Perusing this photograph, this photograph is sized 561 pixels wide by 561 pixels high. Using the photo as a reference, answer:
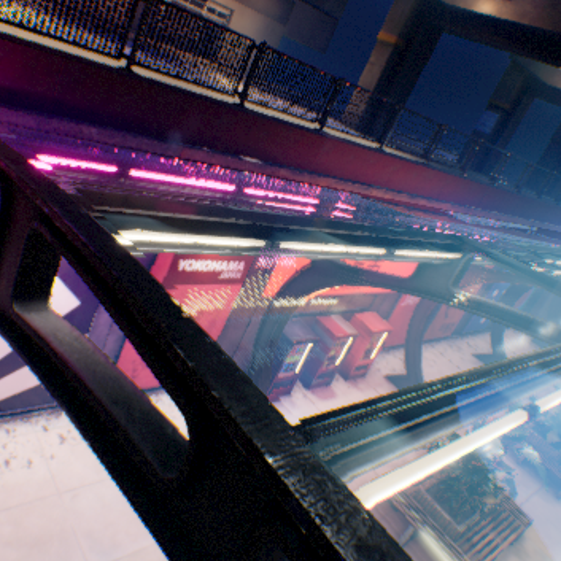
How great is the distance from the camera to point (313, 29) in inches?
1365

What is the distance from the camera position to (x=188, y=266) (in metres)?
10.8

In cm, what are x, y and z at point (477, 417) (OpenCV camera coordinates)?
(136, 93, 366)

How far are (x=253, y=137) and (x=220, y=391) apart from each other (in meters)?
8.56

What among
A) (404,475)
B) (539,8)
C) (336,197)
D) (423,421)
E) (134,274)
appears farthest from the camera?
(539,8)

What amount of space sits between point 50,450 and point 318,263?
6.53 m

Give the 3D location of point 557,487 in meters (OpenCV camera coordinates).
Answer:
(8.63, 6.37, 16.79)

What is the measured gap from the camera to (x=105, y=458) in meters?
2.76

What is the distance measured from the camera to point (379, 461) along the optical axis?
2781 millimetres

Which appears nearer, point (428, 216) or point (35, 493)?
point (35, 493)

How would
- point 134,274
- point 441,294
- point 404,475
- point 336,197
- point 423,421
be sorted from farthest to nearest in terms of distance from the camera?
point 336,197, point 441,294, point 423,421, point 134,274, point 404,475

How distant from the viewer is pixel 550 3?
1922 cm

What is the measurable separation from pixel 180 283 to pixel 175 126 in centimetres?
354

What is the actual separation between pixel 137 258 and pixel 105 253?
0.19 m

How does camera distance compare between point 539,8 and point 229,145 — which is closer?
point 229,145

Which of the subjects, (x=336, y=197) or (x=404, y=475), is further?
(x=336, y=197)

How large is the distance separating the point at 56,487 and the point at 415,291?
7.47 m

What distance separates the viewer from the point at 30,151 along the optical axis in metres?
6.55

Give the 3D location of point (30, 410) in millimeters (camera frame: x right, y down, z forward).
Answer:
(-5109, 2614, 10511)

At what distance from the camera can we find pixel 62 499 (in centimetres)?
937

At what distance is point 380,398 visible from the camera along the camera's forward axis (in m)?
2.76

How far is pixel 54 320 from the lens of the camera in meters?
3.72

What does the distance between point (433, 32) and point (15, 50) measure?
23.7 m
